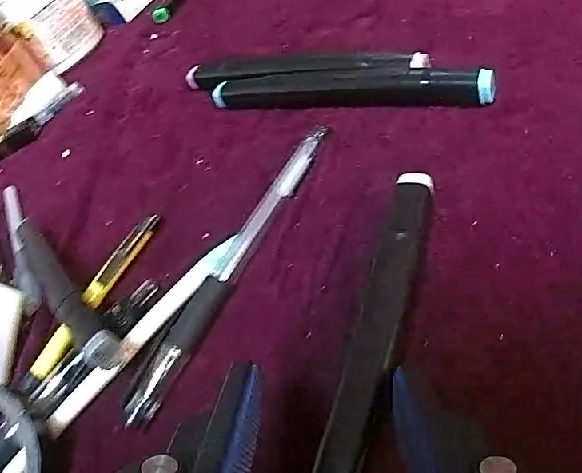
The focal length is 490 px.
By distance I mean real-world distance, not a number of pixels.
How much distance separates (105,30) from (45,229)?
0.30 m

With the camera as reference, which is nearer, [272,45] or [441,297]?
[441,297]

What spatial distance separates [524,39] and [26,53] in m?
0.41

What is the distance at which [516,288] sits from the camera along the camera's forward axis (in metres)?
0.14

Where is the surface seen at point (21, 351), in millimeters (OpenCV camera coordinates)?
(-131, 55, 207)

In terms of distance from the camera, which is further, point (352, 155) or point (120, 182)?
point (120, 182)

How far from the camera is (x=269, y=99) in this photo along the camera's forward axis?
24.1 cm

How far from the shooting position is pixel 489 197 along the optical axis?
0.537ft

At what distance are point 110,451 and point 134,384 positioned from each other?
28 millimetres

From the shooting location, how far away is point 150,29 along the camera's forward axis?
40.9 cm

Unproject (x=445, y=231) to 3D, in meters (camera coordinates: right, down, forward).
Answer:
(0.053, -0.002, 0.162)

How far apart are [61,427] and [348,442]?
0.394ft

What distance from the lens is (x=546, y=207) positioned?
152mm

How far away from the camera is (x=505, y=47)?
0.21m

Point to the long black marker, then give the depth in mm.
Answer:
[363,375], 131 mm

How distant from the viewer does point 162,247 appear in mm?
215

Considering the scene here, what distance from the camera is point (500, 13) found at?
0.755 feet

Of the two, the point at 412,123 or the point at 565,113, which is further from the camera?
the point at 412,123
